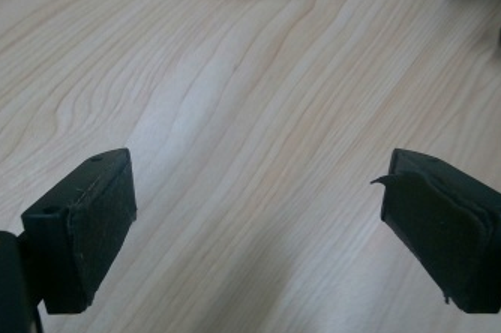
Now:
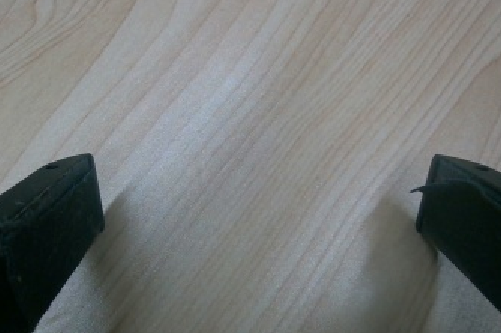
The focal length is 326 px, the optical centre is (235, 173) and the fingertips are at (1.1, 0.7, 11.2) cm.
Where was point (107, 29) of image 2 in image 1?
[117, 140]
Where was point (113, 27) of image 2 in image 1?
[122, 139]
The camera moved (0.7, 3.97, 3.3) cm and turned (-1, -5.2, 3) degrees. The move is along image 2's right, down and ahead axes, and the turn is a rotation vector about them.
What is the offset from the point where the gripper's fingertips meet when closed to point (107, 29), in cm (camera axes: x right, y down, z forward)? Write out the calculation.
In image 1: (117, 140)
Lens distortion: small
Corrected for the turn = (117, 140) rotated by (1, 5.2, -3) degrees = (148, 141)
Disparity in y = 141 - 29 = 112 px
Pixels from centre = 141 - 173 = -32 px
Depth = (focal length * move down - pixels from centre * move ahead) / disparity = (326 * 3.97 - (-32) * 3.3) / 112 = (1294.22 - (-105.6)) / 112 = 1399.82 / 112 = 12.5 cm
Right of the camera = (x - centre x) * depth / focal length = (107 - 235) * 12.5 / 326 = -4.9 cm
Down from the camera = (y - centre y) * depth / focal length = (29 - 173) * 12.5 / 326 = -5.5 cm
From the fingertips = (right, down, depth) - fingertips = (-4.9, -5.5, 12.5) - (1.1, 0.7, 11.2) = (-6.0, -6.2, 1.3) cm
Would closing now pinch that exact spot? no
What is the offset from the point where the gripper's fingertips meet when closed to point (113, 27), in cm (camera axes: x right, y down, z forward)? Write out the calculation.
In image 1: (122, 139)
Lens distortion: small
Corrected for the turn = (122, 139) rotated by (1, 5.2, -3) degrees = (152, 139)
Disparity in y = 139 - 27 = 112 px
Pixels from centre = 139 - 173 = -34 px
Depth = (focal length * move down - pixels from centre * move ahead) / disparity = (326 * 3.97 - (-34) * 3.3) / 112 = (1294.22 - (-112.2)) / 112 = 1406.42 / 112 = 12.6 cm
Right of the camera = (x - centre x) * depth / focal length = (113 - 235) * 12.6 / 326 = -4.7 cm
Down from the camera = (y - centre y) * depth / focal length = (27 - 173) * 12.6 / 326 = -5.6 cm
From the fingertips = (right, down, depth) - fingertips = (-4.7, -5.6, 12.6) - (1.1, 0.7, 11.2) = (-5.8, -6.3, 1.4) cm
Would closing now pinch that exact spot? no
